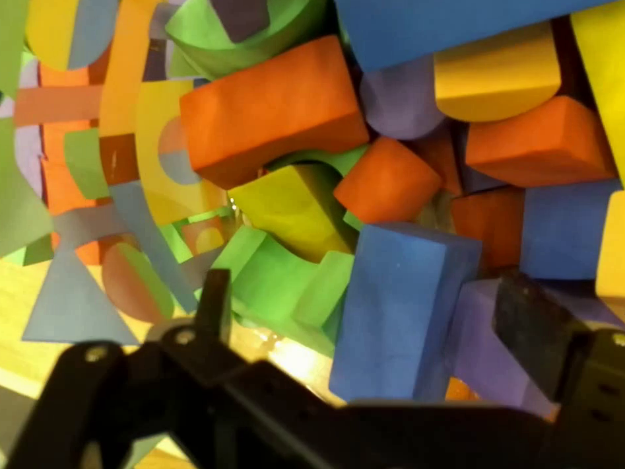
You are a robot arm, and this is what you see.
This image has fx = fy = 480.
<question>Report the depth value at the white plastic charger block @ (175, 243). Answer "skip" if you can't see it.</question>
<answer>skip</answer>
<question>Give the pixel coordinates of a blue block. Answer "skip" if you can't see it.</question>
<answer>(391, 314)</answer>
<question>Point to a green block, then give the depth in centimetres. Answer "skip" if you can't see it.</question>
<answer>(272, 288), 23.9 centimetres</answer>
<question>What depth would a depth sensor at the camera report for pixel (467, 50)?</question>
<answer>16.9 centimetres</answer>
<question>Give me the range from the camera to the purple block @ (480, 344). Answer "skip" if you can't see it.</question>
<answer>18.6 centimetres</answer>
